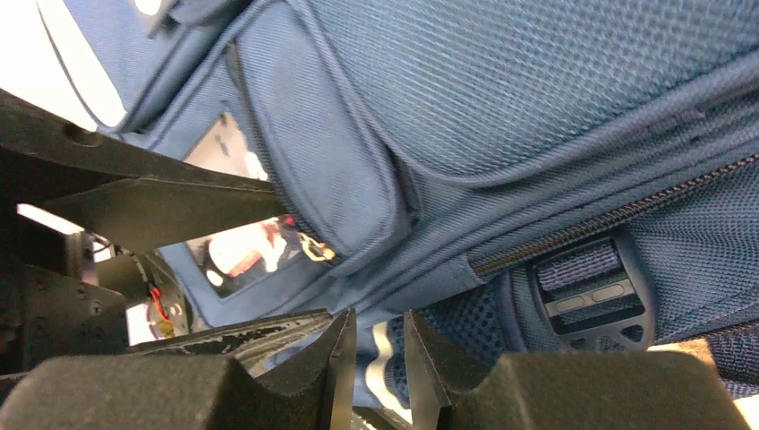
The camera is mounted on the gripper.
(1) Would a move to the left bring the gripper in line with the side buckle seen at column 591, row 291? (yes/no)
Solution: No.
